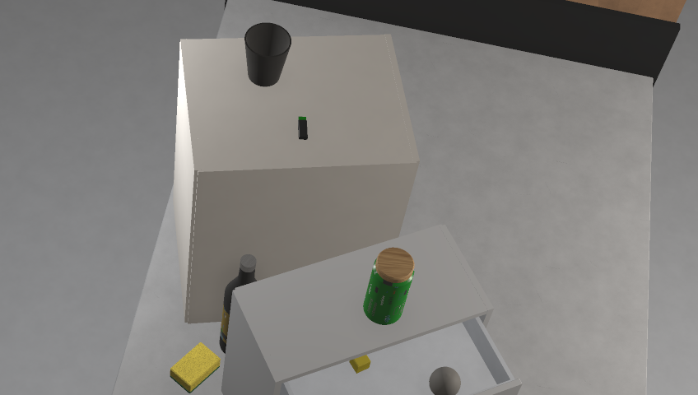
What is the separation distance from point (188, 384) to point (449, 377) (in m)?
0.562

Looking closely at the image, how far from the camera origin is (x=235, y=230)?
2551 mm

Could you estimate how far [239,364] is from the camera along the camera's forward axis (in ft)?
8.285

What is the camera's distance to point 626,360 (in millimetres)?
2884

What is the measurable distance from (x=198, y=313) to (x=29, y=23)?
2010 millimetres

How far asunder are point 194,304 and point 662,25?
1326mm

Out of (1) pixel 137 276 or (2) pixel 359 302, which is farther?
(1) pixel 137 276

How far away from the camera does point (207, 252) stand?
259.7 cm

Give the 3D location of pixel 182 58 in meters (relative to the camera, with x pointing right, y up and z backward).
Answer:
(-0.310, 0.258, -2.541)

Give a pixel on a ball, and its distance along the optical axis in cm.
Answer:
(444, 381), 240.6 cm

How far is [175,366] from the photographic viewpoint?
2698mm

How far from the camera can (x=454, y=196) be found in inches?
121.45

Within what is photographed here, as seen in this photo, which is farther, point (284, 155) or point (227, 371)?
point (227, 371)

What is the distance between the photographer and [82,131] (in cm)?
422.3

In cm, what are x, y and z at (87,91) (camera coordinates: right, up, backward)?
(-82.7, 33.5, -431.9)

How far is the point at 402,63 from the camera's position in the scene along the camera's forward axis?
3.306 meters

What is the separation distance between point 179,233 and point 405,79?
74.8cm

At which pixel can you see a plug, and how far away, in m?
(302, 128), 2.467 m

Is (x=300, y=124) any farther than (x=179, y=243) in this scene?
No
